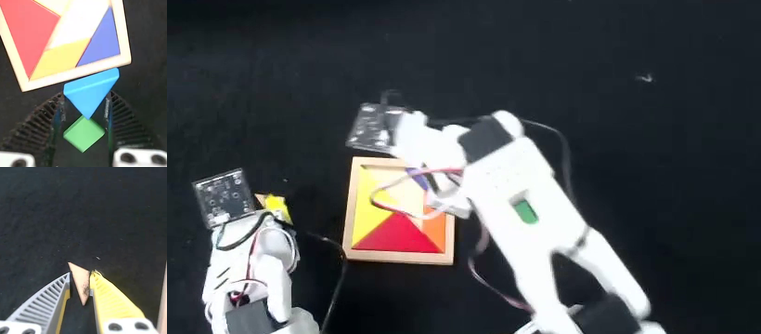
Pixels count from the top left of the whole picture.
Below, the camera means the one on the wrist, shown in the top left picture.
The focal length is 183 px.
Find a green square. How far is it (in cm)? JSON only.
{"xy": [84, 133], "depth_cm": 22.3}
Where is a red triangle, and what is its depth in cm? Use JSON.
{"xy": [24, 27], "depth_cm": 17.6}
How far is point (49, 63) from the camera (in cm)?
18.8
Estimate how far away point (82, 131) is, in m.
0.222
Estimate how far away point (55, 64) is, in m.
0.189
